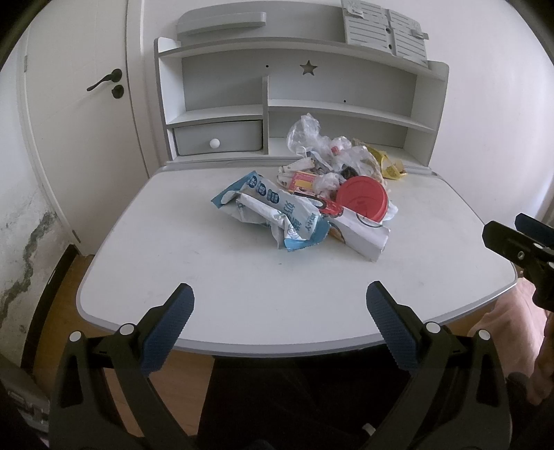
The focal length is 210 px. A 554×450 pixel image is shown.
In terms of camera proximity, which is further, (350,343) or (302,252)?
(302,252)

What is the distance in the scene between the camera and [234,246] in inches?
11.01

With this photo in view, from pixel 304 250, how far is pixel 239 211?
101 millimetres

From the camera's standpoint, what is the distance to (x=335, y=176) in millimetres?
324

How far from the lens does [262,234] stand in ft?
0.976

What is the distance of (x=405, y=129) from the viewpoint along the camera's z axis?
0.584 m

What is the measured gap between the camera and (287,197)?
26.9 centimetres

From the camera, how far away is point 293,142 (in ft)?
1.239

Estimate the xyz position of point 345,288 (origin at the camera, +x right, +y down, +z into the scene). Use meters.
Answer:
(0.078, 0.074, 0.232)

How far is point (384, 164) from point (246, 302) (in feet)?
1.280

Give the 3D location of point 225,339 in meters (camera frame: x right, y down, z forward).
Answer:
(-0.052, 0.113, 0.184)

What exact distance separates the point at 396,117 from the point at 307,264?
51.0cm

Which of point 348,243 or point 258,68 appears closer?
point 348,243

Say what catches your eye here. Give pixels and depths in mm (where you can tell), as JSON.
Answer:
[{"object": "white paper pack", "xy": [364, 235], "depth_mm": 259}, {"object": "white desk", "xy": [194, 277], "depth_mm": 239}, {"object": "crumpled blue-and-white wrapper", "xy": [277, 215], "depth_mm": 259}, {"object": "clear plastic bag", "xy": [312, 135]}, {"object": "yellow wrapper", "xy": [386, 163], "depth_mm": 403}, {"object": "small drawer", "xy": [218, 138], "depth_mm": 487}]

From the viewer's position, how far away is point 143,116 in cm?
54.5

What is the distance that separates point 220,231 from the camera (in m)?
0.301

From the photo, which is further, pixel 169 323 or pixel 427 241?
pixel 427 241

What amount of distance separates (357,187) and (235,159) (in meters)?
0.303
